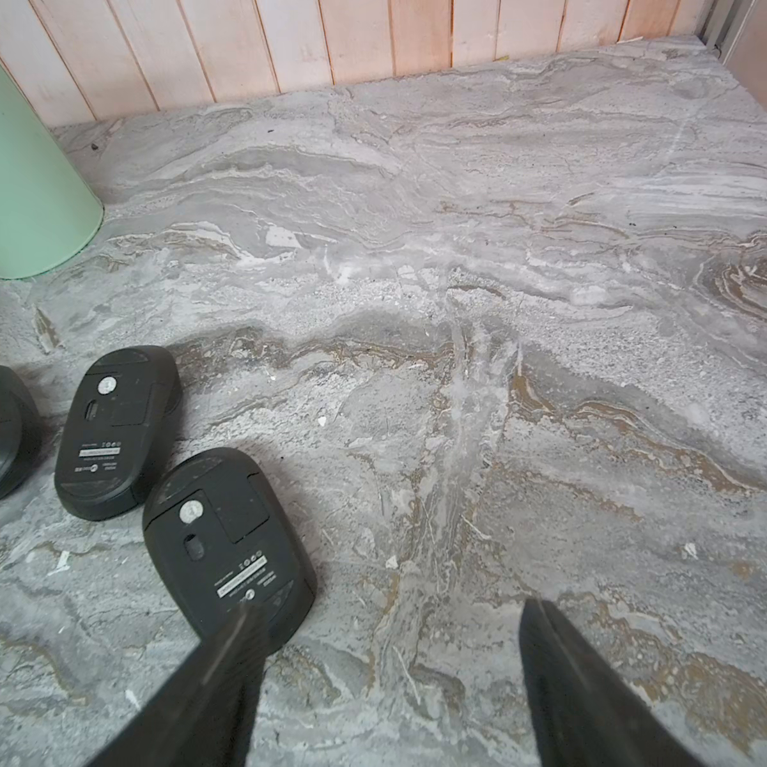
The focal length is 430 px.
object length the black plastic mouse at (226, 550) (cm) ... 9.5
